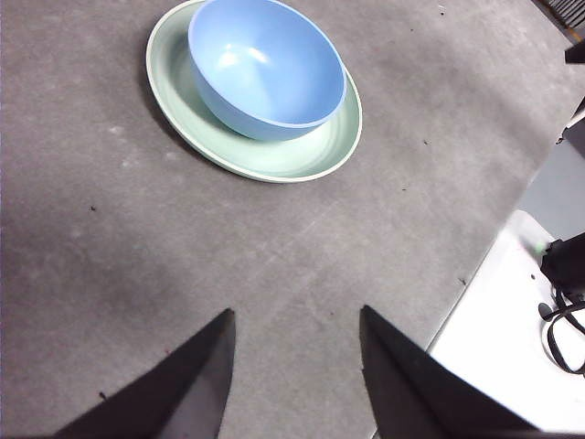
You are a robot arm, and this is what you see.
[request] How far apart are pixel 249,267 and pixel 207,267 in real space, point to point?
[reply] Approx. 1.3 inches
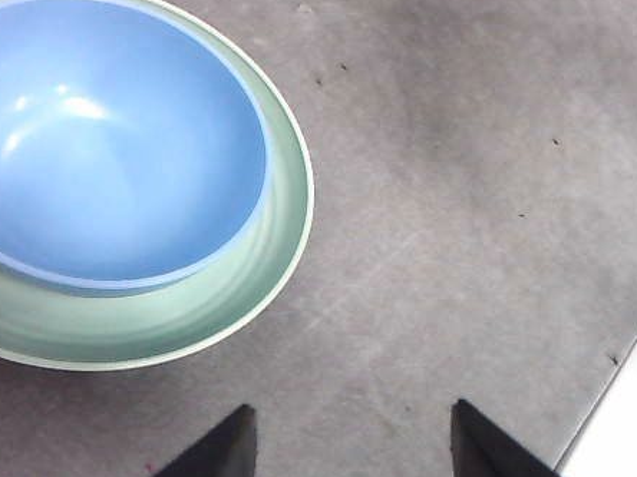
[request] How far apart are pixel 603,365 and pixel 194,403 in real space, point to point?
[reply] Approx. 9.9 inches
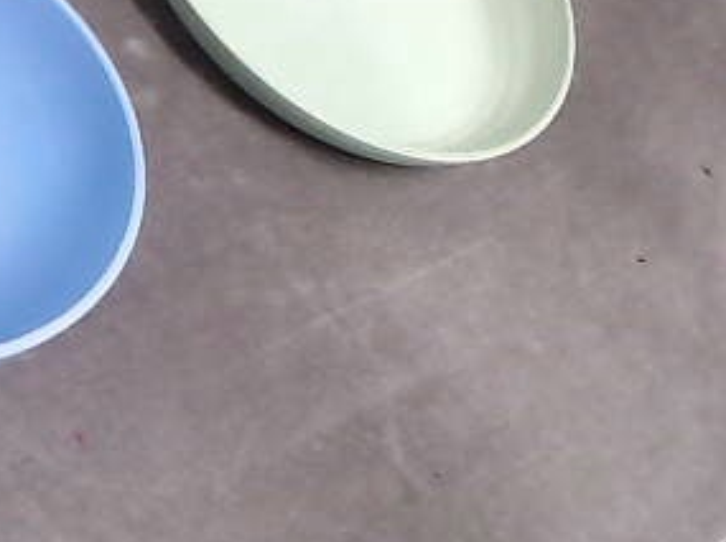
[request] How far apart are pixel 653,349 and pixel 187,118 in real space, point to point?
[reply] Approx. 8.4 inches
